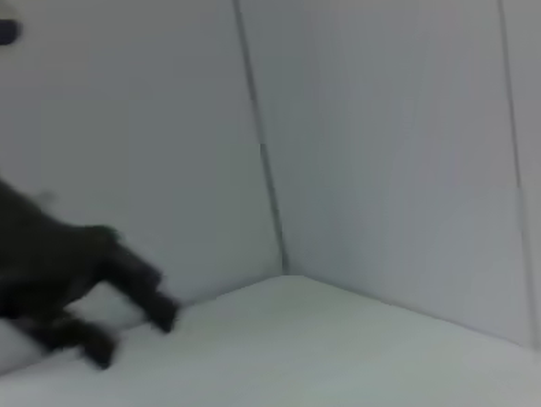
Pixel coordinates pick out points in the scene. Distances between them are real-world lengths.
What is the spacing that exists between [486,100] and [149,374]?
379 mm

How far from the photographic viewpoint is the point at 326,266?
893 millimetres

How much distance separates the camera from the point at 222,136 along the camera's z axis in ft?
3.021

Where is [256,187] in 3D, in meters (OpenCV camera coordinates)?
(-0.016, -0.019, 0.949)

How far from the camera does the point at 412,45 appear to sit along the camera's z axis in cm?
67.4

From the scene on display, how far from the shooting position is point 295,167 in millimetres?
892

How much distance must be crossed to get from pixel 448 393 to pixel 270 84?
40.9 cm

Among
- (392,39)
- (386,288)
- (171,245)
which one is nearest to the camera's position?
(392,39)

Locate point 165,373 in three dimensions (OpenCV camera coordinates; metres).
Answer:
(-0.097, 0.156, 0.751)

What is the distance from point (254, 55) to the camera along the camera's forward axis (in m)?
0.901

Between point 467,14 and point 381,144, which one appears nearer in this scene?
point 467,14

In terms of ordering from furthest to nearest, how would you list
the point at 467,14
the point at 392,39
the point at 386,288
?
the point at 386,288 → the point at 392,39 → the point at 467,14

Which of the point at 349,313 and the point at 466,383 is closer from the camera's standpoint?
the point at 466,383

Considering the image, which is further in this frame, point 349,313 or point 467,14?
point 349,313

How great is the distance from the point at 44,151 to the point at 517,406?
0.511 m

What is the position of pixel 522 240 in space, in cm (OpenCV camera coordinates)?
(18.6, 2.8, 62.6)

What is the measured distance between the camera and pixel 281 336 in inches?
30.80

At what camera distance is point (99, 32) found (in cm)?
84.6

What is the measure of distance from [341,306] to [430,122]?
0.234 m

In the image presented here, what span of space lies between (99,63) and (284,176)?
231 millimetres

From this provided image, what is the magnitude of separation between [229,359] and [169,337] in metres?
0.110

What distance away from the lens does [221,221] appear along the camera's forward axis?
0.933 metres

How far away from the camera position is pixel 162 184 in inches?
35.21
